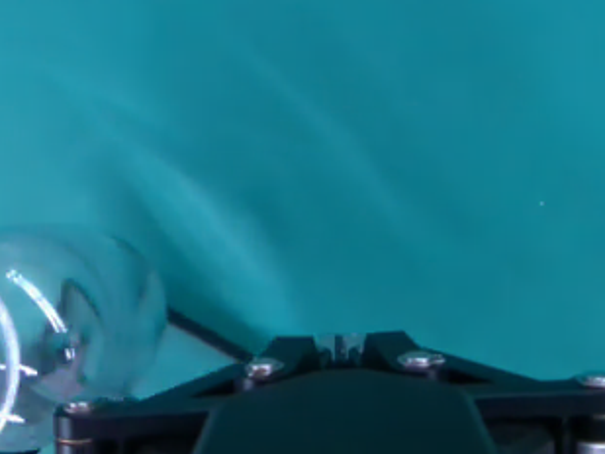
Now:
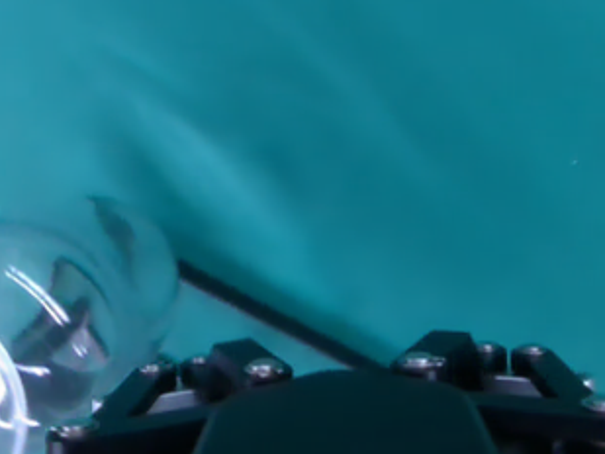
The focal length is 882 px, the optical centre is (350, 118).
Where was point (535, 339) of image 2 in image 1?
hidden
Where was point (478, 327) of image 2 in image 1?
hidden
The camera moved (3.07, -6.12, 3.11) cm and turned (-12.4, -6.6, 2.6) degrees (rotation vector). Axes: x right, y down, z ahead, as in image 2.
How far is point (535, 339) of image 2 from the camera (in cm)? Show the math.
Same point in image 1: hidden, so can't triangulate
Estimated depth ≈ 41.3 cm
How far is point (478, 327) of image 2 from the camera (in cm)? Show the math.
Same point in image 1: hidden, so can't triangulate
Estimated depth ≈ 41.4 cm
